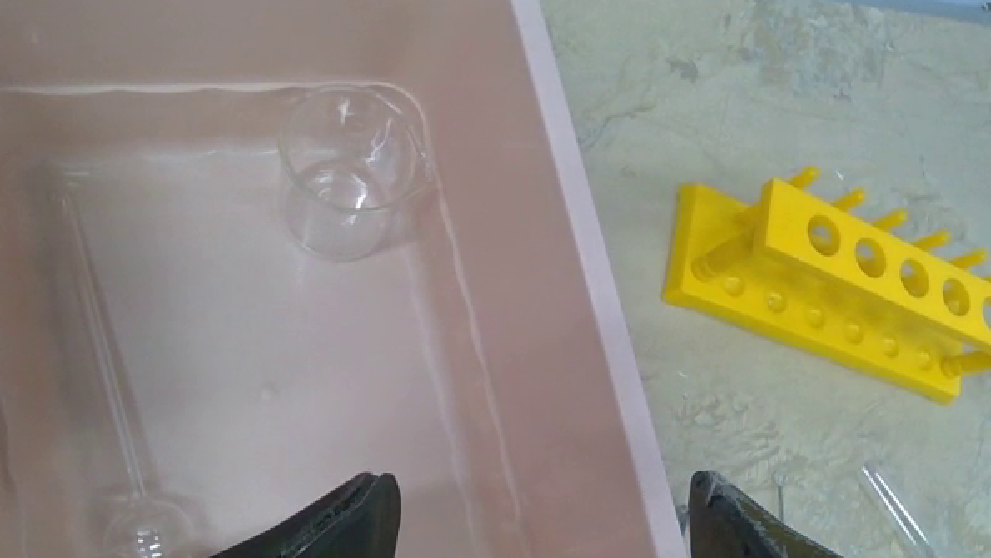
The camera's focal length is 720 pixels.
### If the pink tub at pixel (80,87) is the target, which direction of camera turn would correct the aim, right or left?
Left.

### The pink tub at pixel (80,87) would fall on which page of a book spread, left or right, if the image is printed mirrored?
Right.

